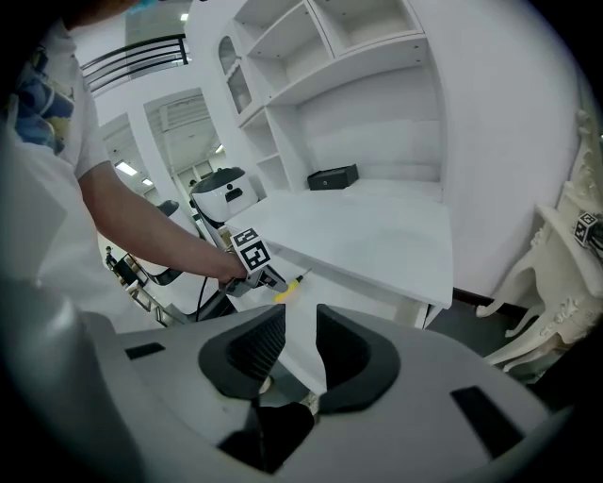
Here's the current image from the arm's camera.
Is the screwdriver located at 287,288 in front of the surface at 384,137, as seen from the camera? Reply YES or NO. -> YES
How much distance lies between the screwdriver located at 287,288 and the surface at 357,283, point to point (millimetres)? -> ~204 millimetres
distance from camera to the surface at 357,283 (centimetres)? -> ~38.9 centimetres
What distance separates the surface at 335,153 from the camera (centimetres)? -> ~70.8 centimetres
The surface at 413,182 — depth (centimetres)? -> ~51.6 centimetres
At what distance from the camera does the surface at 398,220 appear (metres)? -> ~0.360 metres
